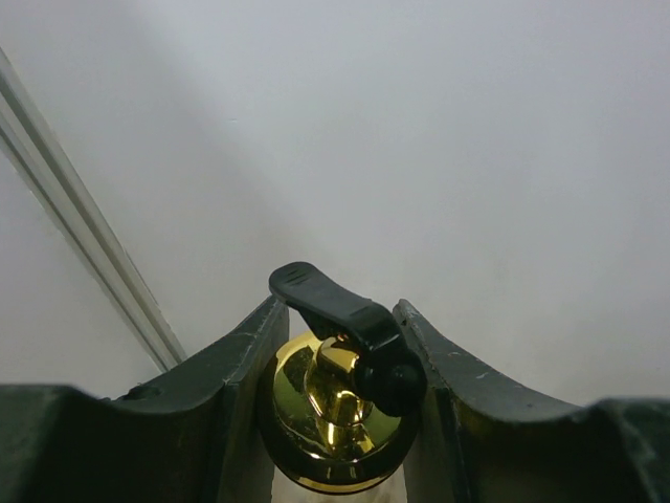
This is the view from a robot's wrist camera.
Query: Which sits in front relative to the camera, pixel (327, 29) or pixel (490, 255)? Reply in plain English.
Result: That would be pixel (327, 29).
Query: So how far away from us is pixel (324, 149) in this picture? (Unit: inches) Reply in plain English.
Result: Approximately 13.2 in.
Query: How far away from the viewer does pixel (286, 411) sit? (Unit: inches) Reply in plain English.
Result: 3.7 in from the camera.
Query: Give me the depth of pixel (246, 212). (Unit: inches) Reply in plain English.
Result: Looks like 15.9 in.
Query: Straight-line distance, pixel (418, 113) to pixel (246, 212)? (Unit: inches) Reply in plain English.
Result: That's roughly 7.1 in.
